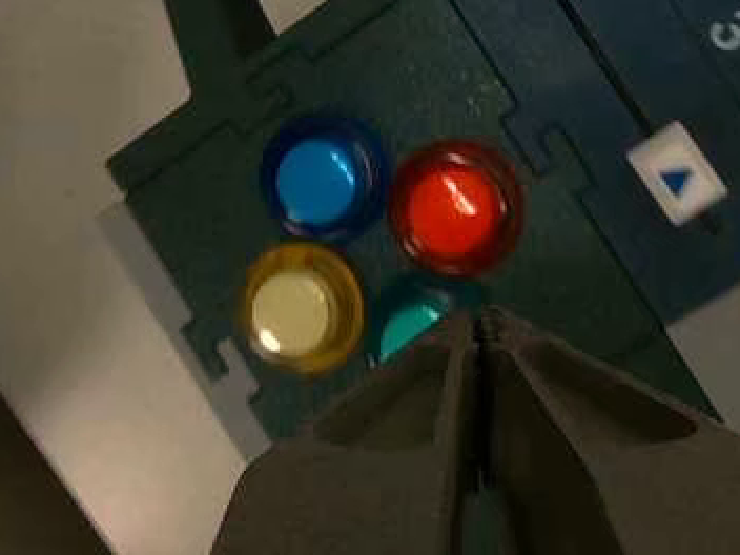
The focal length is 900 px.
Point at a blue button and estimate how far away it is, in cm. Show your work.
Pixel: (316, 173)
Edge pixels: (317, 139), (317, 225)
Apparent size = 225 − 139 = 86 px
Actual size ≈ 2.1 cm
Distance from the camera = focal length × actual size ÷ apparent size = 900 × 2.1 ÷ 86 = 22.0 cm
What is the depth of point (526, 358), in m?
0.114
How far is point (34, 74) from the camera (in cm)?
33.2
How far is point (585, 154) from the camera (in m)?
0.208
